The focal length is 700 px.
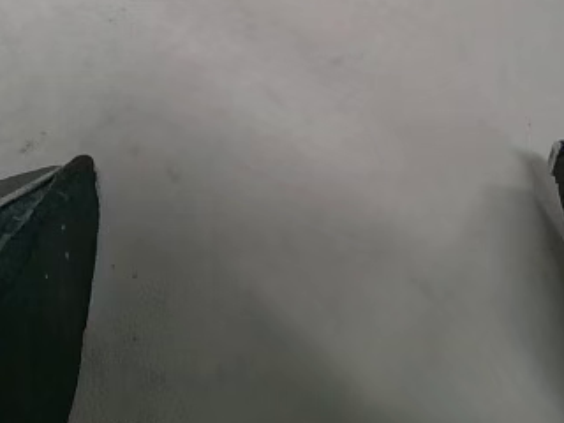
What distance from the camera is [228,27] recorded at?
12.1 centimetres

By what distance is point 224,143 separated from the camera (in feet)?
0.36

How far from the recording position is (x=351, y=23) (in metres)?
0.12

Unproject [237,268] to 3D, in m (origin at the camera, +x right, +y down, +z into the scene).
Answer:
(-0.006, 0.008, 0.101)

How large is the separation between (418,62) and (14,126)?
0.07 metres

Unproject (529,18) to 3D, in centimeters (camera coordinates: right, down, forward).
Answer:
(4.5, -3.5, 12.5)

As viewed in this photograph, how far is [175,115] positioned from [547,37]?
2.65 inches

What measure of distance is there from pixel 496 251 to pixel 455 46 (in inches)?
1.52

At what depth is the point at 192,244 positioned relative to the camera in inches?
4.02

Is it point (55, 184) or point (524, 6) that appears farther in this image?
point (524, 6)

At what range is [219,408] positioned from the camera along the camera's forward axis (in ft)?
0.30

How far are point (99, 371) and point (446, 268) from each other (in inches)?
1.97

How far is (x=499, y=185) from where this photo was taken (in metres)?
0.11

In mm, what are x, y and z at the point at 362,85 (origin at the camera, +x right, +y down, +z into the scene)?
(14, -21, 116)

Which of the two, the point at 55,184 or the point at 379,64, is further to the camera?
the point at 379,64

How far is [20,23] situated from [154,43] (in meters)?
0.02

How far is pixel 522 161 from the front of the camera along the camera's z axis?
0.365ft

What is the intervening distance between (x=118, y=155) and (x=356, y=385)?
49 millimetres

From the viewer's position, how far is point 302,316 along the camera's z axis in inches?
3.86

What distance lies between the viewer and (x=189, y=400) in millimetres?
92
